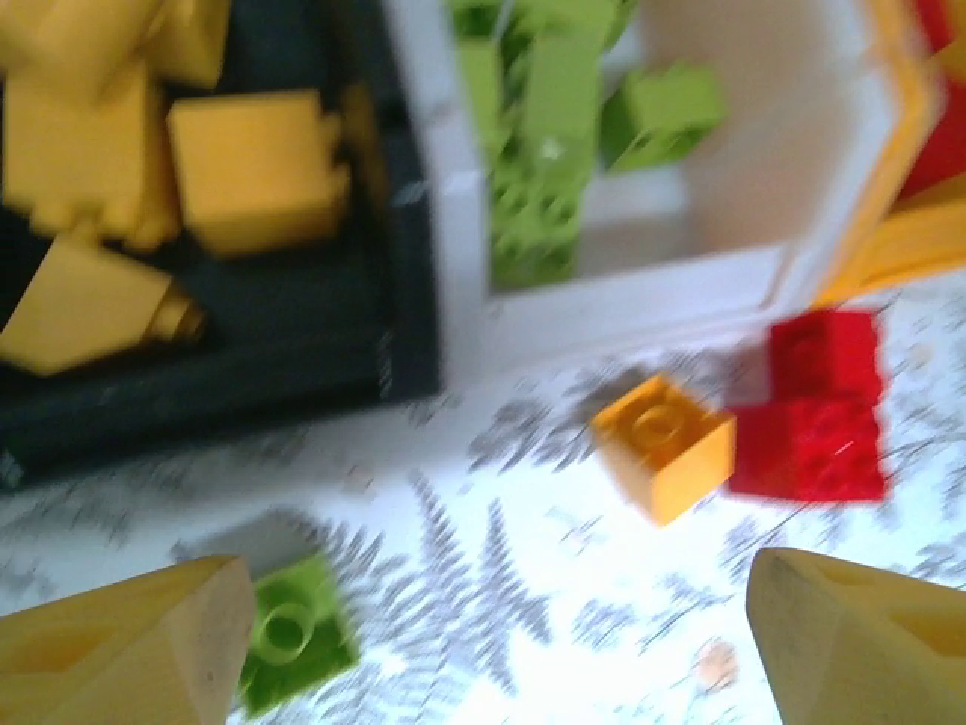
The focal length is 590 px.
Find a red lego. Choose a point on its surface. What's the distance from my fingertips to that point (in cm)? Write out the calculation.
Where the fingertips would meet: pixel (499, 578), depth ≈ 9.4 cm
Red lego: pixel (803, 449), depth ≈ 17.4 cm
Ahead = object depth − fingertip depth = 17.4 − 9.4 = 8.0 cm
Right of the fingertips ≈ 9.2 cm
Down from the fingertips ≈ -0.9 cm
Straight-line distance = √(ahead² + right² + down²) = √(8.0² + 9.2² + (-0.9)²) = 12.2 cm
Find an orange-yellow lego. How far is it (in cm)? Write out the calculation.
Pixel: (666, 446)
Edge pixels: (633, 390), (706, 494)
Size in the image = √((706 − 633)² + (494 − 390)²) = 127 px
Real size ≈ 4.1 cm
Depth = focal length × real size / size in the image = 590 × 4.1 / 127 = 19.0 cm
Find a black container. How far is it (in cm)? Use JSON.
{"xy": [293, 340], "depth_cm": 14.3}
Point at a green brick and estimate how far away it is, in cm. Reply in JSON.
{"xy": [658, 114], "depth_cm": 18.5}
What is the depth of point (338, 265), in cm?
18.9
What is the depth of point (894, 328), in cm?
23.3
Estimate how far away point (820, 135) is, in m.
0.16
